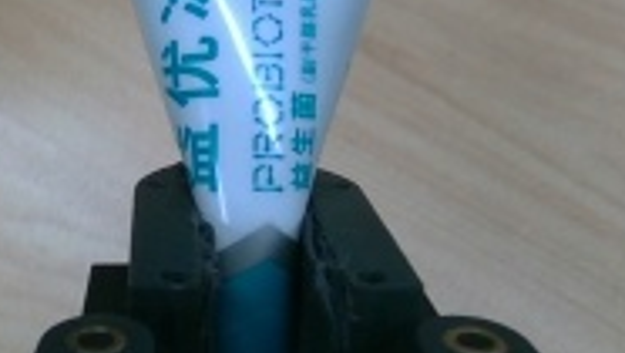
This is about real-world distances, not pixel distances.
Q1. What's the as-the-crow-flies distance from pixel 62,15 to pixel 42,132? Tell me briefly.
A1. Just about 4.2 cm.

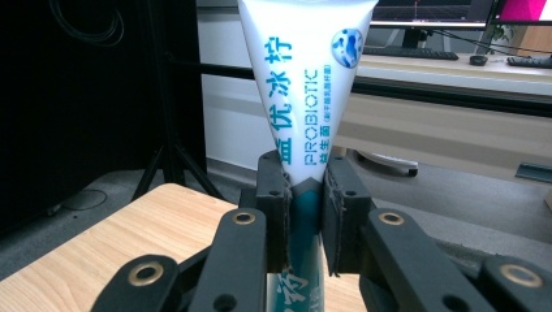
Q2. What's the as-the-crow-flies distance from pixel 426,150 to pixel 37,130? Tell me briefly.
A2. Just about 164.4 cm.

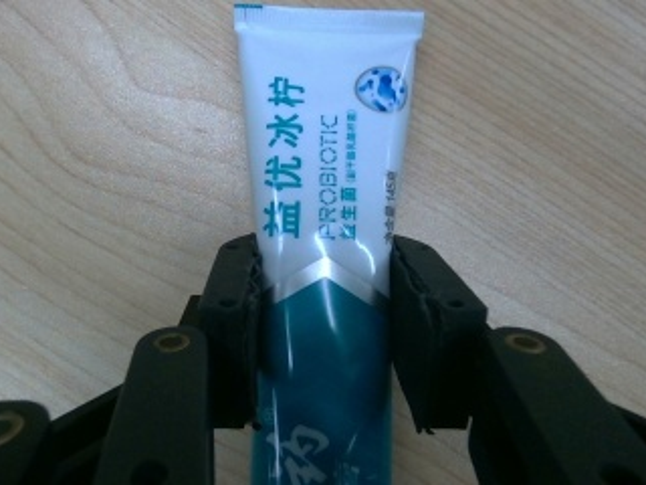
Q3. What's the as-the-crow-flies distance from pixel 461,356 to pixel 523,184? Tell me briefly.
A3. Just about 6.6 cm.

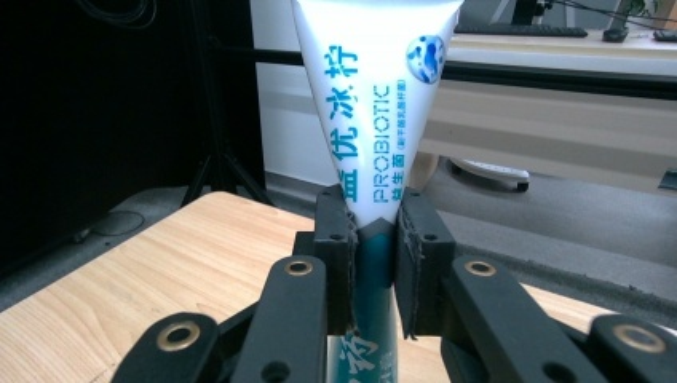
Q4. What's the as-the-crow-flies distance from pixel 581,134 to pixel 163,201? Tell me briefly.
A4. Just about 177.9 cm.

